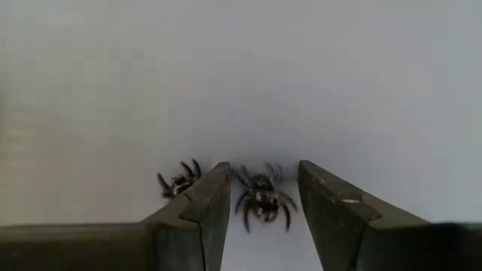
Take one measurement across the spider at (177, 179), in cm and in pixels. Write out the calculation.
Physical span ~ 1.9 cm
Edge pixels: (162, 187), (199, 169)
Span in pixels = sqrt((199 - 162)**2 + (187 - 169)**2) = 41 px
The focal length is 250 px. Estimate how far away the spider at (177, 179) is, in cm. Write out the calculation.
Distance = focal length * physical span / span in pixels = 250 * 1.9 / 41 = 11.6 cm
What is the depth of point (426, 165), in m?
0.111
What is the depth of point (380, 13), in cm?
10.4
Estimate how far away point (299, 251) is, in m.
0.116
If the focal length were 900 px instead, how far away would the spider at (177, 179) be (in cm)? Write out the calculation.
Distance = focal length * physical span / span in pixels = 900 * 1.9 / 41 = 41.7 cm
